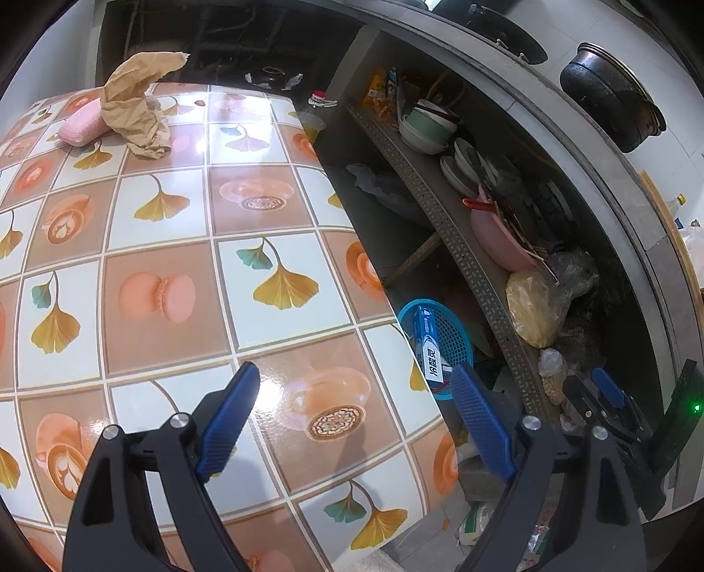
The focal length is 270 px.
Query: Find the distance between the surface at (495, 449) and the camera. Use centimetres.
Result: 6.7 cm
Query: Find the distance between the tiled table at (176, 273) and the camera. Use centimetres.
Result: 16.6 cm
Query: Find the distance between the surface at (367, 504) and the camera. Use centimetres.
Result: 14.5 cm
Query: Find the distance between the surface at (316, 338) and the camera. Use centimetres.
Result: 19.2 cm
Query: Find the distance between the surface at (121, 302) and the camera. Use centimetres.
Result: 13.7 cm
